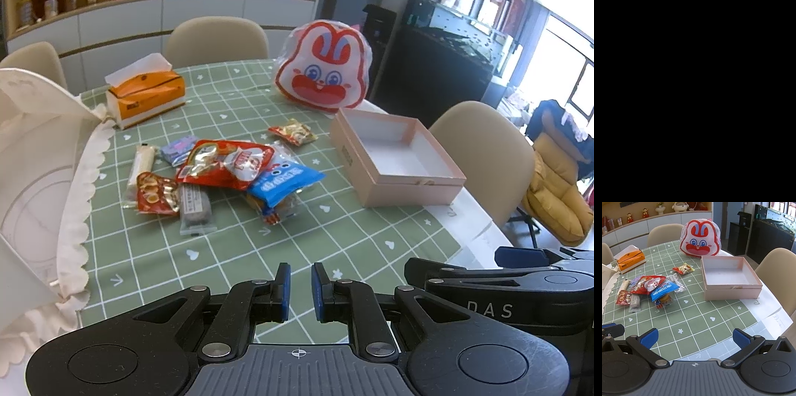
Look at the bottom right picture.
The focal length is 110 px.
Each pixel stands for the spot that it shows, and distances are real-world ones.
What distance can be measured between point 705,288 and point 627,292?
303mm

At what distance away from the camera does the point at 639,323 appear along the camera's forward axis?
320 millimetres

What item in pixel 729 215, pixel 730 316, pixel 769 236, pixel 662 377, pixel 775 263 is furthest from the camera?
pixel 729 215

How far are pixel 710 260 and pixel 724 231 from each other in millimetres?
2992

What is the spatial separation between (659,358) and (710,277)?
17.16 inches

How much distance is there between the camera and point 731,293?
1.202 feet

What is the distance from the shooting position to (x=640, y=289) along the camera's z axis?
1.223 feet

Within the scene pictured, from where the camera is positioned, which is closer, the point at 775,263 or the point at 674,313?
the point at 674,313

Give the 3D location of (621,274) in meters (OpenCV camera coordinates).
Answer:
(-0.417, -0.133, 0.508)

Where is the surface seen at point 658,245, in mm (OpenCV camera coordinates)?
(-261, -352, 657)

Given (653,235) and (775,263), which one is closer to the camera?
(775,263)

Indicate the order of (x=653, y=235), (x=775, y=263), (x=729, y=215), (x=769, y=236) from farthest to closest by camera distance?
(x=729, y=215), (x=769, y=236), (x=653, y=235), (x=775, y=263)

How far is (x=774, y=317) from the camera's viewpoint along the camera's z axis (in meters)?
0.336

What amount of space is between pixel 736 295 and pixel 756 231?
2222mm

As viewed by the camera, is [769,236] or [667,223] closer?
[667,223]

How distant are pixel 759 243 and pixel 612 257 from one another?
248.8 centimetres

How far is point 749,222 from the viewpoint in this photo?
1796 mm

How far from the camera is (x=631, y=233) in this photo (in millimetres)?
1041

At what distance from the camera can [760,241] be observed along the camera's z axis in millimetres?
1842

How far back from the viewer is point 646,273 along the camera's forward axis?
0.502m

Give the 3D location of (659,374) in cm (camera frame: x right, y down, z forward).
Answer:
(-1.9, 3.7, 4.4)

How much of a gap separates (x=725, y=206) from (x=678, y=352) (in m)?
3.443

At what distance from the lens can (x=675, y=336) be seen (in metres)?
0.298
